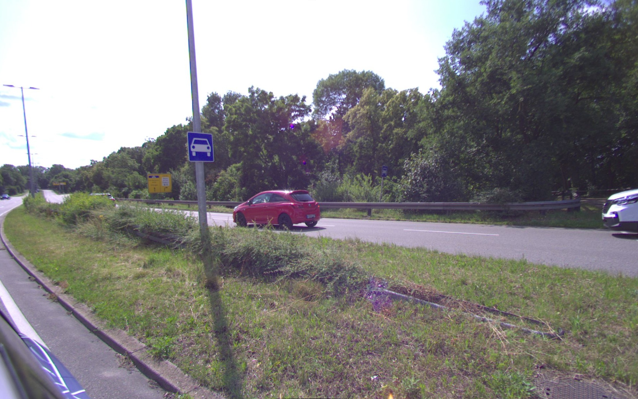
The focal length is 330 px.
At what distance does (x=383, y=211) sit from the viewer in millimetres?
17905

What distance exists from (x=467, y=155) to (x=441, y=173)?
6.53ft

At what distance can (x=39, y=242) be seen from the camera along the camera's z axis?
1016 centimetres

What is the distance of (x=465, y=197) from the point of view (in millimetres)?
15736

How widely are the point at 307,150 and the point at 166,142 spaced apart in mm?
64879

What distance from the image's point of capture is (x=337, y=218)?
12.0 metres

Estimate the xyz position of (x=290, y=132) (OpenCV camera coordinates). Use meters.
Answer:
(-1.79, -4.83, 25.08)

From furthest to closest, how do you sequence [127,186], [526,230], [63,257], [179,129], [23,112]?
[179,129]
[127,186]
[23,112]
[526,230]
[63,257]

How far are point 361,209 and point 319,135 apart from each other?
35.8 ft

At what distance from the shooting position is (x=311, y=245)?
7.65m

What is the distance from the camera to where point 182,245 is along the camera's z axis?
7.18 meters

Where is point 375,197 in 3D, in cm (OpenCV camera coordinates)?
(366, -8, 1983)

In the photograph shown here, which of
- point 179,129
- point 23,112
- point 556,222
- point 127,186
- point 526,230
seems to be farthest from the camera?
point 179,129

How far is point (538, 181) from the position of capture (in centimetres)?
1431

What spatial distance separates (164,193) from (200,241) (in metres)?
37.5

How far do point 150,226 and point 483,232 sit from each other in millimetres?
9718

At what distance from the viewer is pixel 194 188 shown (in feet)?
129

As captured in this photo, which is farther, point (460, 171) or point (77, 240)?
point (460, 171)

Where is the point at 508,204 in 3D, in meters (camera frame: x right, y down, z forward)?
(7.78, 0.24, 13.28)

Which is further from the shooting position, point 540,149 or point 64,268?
point 540,149

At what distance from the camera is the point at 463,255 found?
653 centimetres

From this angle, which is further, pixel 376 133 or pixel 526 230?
pixel 376 133

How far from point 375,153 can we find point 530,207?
27.9 meters
